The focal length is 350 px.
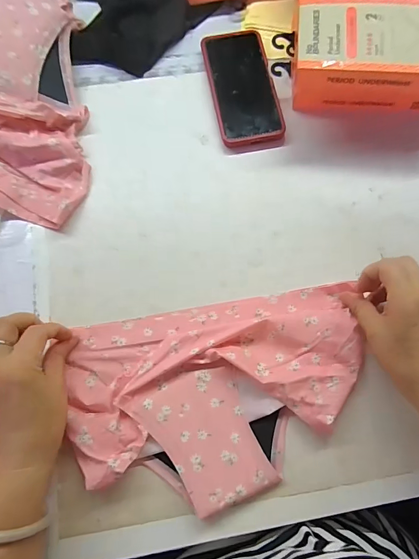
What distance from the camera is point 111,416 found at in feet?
1.116

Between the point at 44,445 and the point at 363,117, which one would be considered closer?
the point at 44,445

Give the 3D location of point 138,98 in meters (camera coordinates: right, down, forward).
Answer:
(-0.088, -0.229, 0.479)

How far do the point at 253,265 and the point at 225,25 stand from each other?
350mm

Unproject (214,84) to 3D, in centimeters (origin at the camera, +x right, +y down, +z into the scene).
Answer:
(0.8, -24.6, 47.1)

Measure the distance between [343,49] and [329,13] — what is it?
0.046 meters

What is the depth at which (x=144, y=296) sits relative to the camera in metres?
0.393

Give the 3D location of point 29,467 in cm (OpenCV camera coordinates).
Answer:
(-15.0, 15.8, 28.9)

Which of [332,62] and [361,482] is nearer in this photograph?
[361,482]

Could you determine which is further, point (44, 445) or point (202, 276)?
point (202, 276)

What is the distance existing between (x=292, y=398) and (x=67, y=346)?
0.234m

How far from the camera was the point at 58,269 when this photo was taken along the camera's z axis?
0.408 m

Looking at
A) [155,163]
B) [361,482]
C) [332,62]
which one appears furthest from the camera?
[155,163]

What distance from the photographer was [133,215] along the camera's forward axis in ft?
1.369

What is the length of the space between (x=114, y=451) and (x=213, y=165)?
338mm

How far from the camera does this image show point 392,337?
29.9 cm

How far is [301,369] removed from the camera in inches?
13.59

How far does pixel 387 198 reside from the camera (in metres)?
0.417

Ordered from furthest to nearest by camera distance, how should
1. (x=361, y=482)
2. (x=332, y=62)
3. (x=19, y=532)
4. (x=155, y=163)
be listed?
(x=155, y=163), (x=332, y=62), (x=361, y=482), (x=19, y=532)

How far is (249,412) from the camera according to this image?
337 millimetres

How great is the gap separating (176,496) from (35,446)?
0.136 meters

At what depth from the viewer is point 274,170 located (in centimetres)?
43.5

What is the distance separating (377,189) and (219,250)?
0.208 meters
